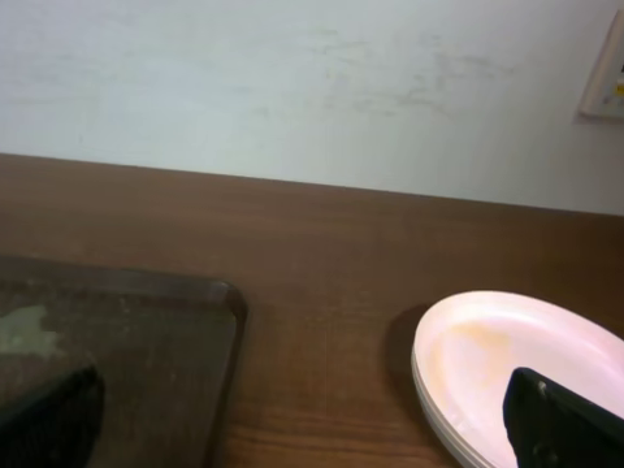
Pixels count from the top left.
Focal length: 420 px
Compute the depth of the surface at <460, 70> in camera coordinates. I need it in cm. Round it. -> roughly 54 centimetres
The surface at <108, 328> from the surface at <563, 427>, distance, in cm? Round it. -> roughly 33 centimetres
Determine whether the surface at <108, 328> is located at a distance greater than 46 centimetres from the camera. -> nope
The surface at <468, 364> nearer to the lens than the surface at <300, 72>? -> yep
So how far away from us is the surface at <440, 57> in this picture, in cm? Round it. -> roughly 54 centimetres
